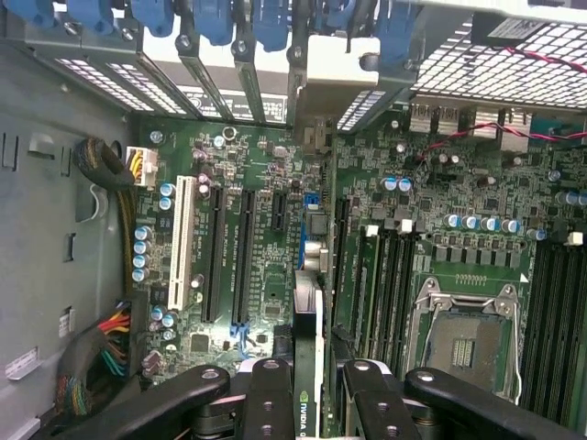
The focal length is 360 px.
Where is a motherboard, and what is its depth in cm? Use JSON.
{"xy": [420, 238], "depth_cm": 23.3}
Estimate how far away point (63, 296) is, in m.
0.181
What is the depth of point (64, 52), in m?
0.135
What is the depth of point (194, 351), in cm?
24.4
